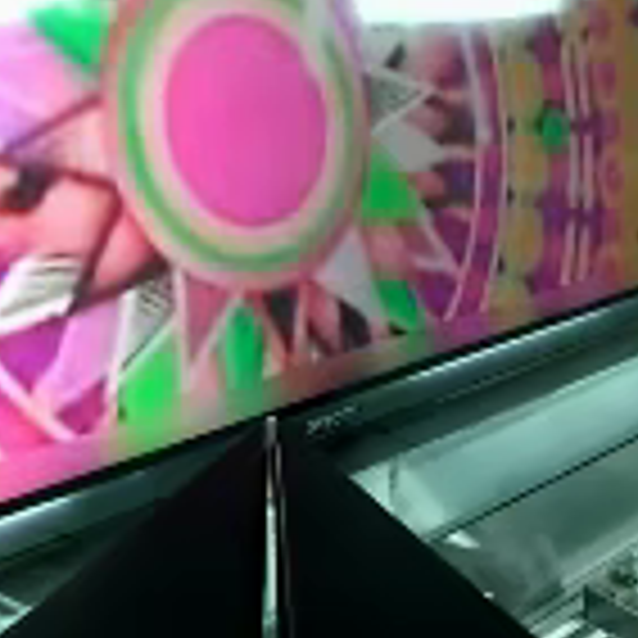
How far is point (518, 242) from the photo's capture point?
537 millimetres

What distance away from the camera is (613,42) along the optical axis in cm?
58.6

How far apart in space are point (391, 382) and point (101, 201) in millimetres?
163

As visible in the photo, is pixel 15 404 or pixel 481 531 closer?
pixel 15 404

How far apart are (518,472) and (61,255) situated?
27.0 centimetres

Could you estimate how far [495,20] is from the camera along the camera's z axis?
1.704 feet

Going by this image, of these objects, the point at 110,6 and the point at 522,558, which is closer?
the point at 110,6

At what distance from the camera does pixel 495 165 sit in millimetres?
523

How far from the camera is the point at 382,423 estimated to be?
18.78 inches

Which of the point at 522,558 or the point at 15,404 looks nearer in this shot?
the point at 15,404

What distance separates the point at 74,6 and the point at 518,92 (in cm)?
24.4

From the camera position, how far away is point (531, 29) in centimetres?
53.8

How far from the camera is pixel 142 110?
0.389m

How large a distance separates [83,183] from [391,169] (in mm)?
153

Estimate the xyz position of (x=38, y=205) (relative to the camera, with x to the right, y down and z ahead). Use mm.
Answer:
(-95, -38, 363)

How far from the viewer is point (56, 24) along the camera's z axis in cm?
36.5

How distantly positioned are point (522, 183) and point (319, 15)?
14.9 cm

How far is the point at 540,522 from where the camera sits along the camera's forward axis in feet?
1.812

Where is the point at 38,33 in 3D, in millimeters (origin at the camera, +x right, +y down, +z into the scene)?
(-94, -96, 360)

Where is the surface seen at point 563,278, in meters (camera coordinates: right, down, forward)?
(0.125, -0.021, 0.563)

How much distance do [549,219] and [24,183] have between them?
0.951ft
